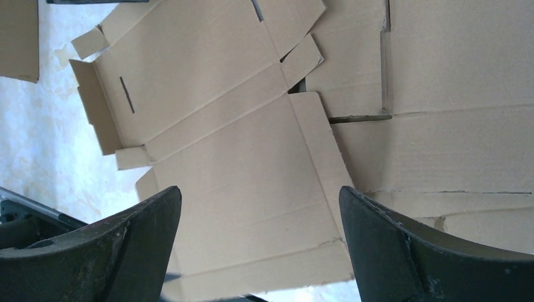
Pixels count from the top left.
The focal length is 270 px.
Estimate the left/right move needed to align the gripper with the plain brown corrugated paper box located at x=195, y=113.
Just about 7.6 centimeters to the left.
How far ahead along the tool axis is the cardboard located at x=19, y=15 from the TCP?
Looks like 29.9 centimeters.
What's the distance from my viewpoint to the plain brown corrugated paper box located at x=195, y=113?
It's 30.4 centimeters away.
